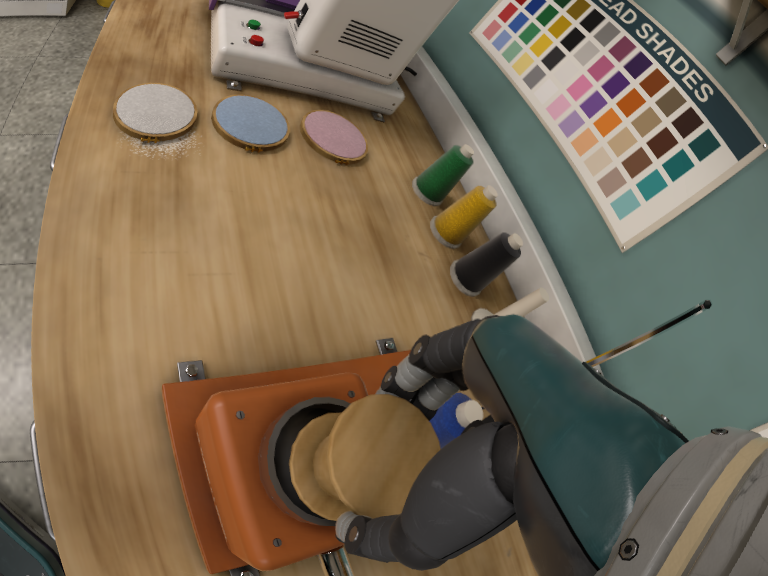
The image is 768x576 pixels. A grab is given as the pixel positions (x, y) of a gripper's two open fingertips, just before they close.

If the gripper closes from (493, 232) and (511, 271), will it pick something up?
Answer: Yes

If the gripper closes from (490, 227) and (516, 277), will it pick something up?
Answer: Yes

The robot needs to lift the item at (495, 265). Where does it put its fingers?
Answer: [[489, 232], [512, 270]]

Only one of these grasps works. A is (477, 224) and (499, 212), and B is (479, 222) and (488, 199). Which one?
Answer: B

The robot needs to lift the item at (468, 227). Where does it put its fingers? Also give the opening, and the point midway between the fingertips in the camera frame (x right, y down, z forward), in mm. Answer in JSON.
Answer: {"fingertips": [[467, 187], [488, 221]], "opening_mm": 64, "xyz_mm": [140, -125, 562]}

